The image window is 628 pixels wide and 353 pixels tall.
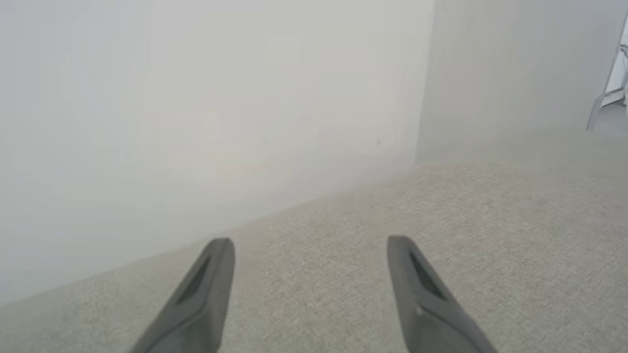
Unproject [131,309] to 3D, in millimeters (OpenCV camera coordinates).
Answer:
(-113, 82, 237)

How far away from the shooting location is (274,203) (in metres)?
0.562

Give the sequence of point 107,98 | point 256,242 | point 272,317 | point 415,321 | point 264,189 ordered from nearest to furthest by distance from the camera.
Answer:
point 415,321
point 272,317
point 256,242
point 107,98
point 264,189

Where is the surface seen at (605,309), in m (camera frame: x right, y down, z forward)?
(0.162, 0.074, 0.209)

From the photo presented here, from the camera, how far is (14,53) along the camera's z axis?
0.338 m

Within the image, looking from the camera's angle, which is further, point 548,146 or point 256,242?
point 548,146

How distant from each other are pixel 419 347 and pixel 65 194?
42.4 cm

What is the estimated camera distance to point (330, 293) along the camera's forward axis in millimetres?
233

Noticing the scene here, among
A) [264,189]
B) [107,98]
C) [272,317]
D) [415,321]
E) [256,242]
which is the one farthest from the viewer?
[264,189]

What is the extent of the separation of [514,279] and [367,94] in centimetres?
41.8

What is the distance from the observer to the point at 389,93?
0.634 meters

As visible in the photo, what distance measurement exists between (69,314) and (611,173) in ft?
1.531

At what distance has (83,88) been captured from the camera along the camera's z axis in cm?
37.9

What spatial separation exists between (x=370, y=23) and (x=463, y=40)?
0.773 ft

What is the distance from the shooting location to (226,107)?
47.4cm

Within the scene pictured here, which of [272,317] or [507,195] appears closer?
[272,317]

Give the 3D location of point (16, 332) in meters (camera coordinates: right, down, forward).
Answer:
(-0.179, 0.094, 0.227)

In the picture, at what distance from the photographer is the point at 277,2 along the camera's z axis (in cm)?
46.9

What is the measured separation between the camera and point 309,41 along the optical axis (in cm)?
51.3

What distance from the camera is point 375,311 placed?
217mm

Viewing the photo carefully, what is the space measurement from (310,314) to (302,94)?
1.212 ft

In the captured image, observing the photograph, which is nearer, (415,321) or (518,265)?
(415,321)

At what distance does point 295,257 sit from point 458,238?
0.118 m
